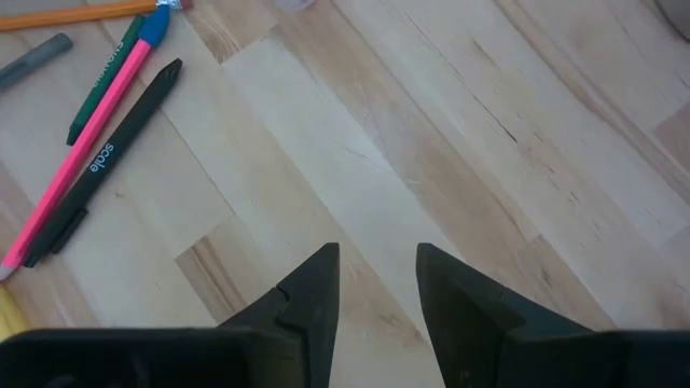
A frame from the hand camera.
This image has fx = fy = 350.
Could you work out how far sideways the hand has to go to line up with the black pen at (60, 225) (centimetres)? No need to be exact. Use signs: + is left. 17
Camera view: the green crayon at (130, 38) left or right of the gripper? left
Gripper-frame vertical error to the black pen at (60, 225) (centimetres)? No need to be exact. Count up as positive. -3
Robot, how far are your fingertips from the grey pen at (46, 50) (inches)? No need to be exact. 10
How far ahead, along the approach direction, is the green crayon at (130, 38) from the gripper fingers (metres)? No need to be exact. 0.13
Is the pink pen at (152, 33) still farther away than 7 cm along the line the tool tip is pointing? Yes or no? yes
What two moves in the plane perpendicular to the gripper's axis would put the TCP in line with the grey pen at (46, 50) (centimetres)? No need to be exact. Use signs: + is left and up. 19, 7
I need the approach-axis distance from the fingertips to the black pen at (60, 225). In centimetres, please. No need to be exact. 8
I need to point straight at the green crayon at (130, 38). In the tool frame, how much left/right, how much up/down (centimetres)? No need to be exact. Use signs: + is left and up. 14, 7
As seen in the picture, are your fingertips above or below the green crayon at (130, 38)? below
